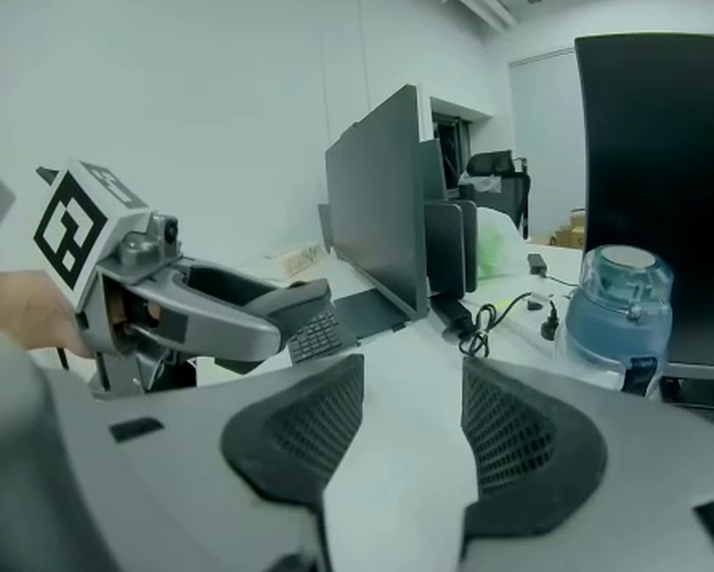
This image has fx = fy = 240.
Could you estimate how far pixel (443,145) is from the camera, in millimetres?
Somewhere near 2145 millimetres.
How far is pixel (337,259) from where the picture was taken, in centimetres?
112.1 centimetres from the camera.
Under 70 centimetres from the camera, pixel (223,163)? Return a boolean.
false
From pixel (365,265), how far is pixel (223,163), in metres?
Best guess: 1.015 metres.
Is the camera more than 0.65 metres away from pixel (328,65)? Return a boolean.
true
